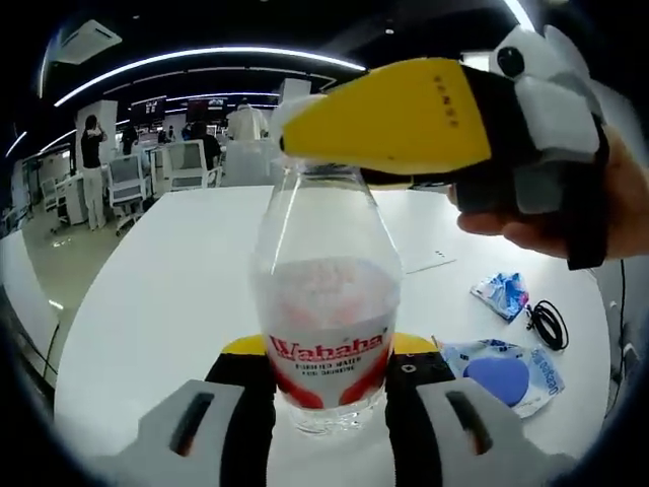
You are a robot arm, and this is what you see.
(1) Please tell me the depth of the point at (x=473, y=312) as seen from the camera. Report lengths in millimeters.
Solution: 269 mm.
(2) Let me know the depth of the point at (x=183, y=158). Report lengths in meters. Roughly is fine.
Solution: 1.79 m.
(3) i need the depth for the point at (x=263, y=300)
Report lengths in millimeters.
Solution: 66 mm.
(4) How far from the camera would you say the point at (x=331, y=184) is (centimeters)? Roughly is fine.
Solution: 7 cm.
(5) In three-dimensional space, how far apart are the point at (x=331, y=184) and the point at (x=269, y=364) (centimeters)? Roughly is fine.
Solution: 8 cm.
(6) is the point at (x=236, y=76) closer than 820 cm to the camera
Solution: Yes.
